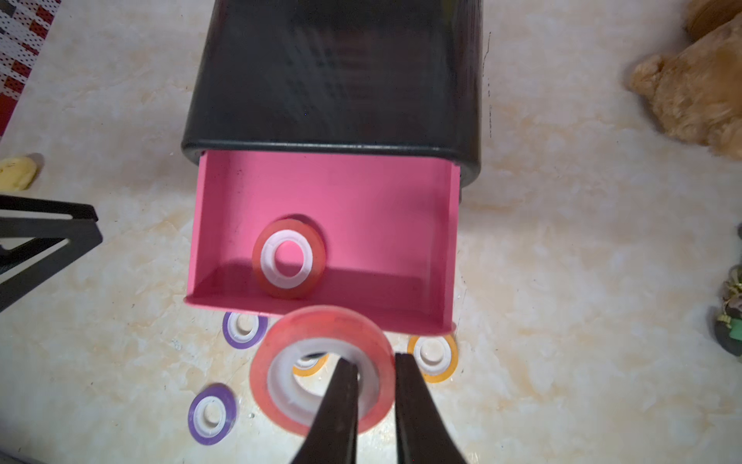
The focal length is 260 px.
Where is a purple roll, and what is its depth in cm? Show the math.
Location: (210, 429)
Edges: (195, 397), (229, 431)
Apparent size = sqrt((229 - 195)^2 + (431 - 397)^2) = 48 px
Real size: about 5.5 cm
Distance = focal length * real size / apparent size = 260 * 5.5 / 48 = 29.8 cm
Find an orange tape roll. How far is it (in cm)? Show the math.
Location: (284, 287)
Edges: (270, 294), (305, 224)
Apparent size = sqrt((305 - 270)^2 + (294 - 224)^2) = 78 px
Real size: about 5.5 cm
Distance = focal length * real size / apparent size = 260 * 5.5 / 78 = 18.3 cm
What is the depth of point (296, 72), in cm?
16.7
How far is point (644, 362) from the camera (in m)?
0.266
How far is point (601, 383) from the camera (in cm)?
26.8
